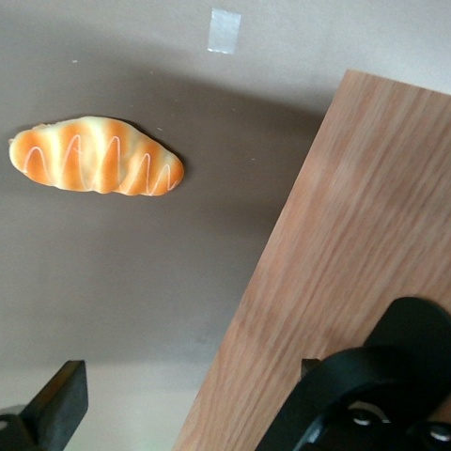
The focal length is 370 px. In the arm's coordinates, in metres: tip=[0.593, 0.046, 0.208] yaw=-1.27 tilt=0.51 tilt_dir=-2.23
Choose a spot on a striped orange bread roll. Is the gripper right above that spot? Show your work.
Striped orange bread roll: at (85, 154)
Spot straight below the gripper: (138, 183)
Offset right in the image ≈ -0.036 m
Offset up in the image ≈ 0.031 m
Image right, in the arm's axes = (cos(yaw), sin(yaw)) = (cos(-1.27), sin(-1.27)) = (0.296, -0.955)
Image up, in the arm's axes = (-sin(yaw), cos(yaw)) = (0.955, 0.296)
Move = offset right × image right + offset up × image up = -0.036 × (0.296, -0.955) + 0.031 × (0.955, 0.296) = (0.019, 0.044) m
Goal = tip + move = (0.593, 0.046) + (0.019, 0.044) = (0.612, 0.090) m
Length of the move = √(0.019² + 0.044²) = 0.048 m
Lined up (within 0.02 m)? 0.048 ≥ 0.02, so no
